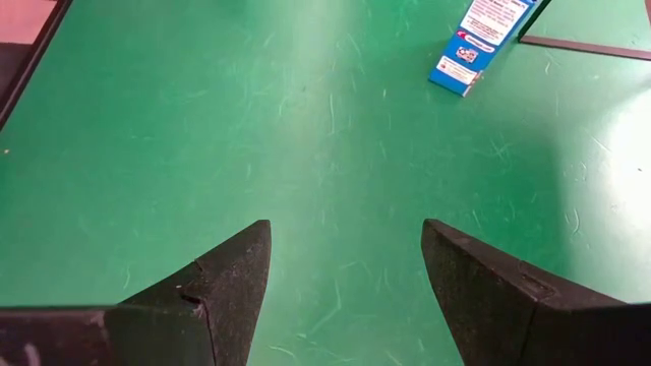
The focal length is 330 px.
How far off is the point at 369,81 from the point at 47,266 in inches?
13.36

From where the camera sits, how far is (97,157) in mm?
309

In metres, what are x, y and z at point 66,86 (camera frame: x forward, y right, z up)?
(0.335, -0.264, 0.097)

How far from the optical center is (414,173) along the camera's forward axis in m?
0.316

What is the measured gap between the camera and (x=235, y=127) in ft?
1.068

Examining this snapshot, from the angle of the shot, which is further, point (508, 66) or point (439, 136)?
point (508, 66)

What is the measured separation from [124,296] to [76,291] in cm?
4.0

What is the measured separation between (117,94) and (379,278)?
31.4cm

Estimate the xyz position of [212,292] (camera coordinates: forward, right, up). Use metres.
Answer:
(0.062, -0.021, -0.021)

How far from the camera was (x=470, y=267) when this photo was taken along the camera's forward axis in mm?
79

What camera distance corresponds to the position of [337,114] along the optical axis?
335mm

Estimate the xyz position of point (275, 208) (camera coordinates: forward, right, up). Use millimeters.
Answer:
(298, -44, -24)

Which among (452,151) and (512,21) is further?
(452,151)

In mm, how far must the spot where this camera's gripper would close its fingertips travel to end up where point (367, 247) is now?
186

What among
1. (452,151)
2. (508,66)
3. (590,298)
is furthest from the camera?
(508,66)

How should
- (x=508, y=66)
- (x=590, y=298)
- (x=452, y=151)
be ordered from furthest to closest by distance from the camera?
(x=508, y=66) > (x=452, y=151) > (x=590, y=298)

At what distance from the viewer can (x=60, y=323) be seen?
3.4 cm

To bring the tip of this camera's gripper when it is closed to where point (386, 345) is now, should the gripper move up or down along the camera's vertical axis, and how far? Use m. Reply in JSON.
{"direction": "down", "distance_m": 0.112}

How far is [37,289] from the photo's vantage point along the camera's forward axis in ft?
0.876

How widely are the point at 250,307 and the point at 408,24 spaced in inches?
15.09

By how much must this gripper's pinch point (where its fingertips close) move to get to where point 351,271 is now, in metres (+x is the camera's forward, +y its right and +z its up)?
(0.172, 0.012, -0.058)

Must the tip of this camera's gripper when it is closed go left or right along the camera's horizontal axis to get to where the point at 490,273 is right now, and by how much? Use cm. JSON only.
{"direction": "right", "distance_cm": 2.5}

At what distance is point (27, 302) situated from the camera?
0.263 metres

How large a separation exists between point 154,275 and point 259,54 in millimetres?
242

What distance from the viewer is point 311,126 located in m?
0.329

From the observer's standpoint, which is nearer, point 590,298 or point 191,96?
point 590,298

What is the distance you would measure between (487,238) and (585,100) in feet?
0.663
